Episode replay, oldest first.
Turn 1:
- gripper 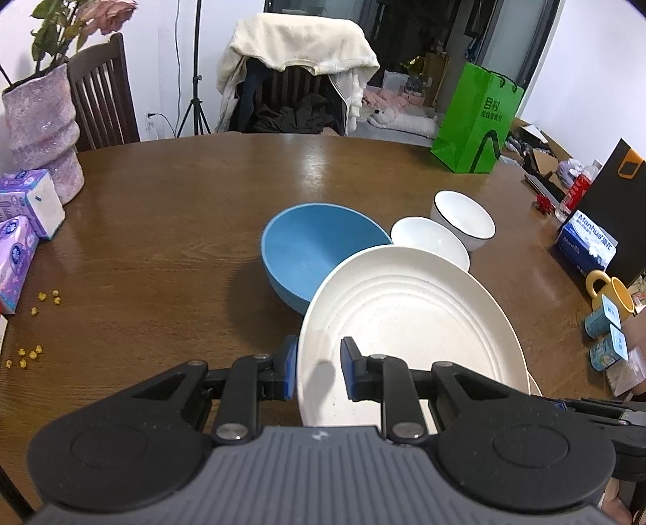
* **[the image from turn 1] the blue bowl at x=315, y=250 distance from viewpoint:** 388 mm
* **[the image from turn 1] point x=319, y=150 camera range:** 615 mm
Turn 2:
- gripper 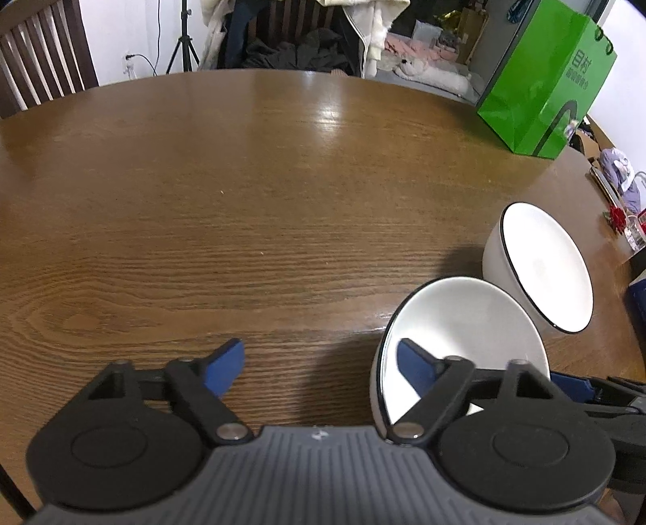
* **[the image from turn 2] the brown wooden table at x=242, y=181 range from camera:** 241 mm
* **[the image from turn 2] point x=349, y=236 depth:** 233 mm
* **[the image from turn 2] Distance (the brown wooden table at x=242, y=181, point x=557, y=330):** 271 mm
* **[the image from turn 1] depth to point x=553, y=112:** 2026 mm
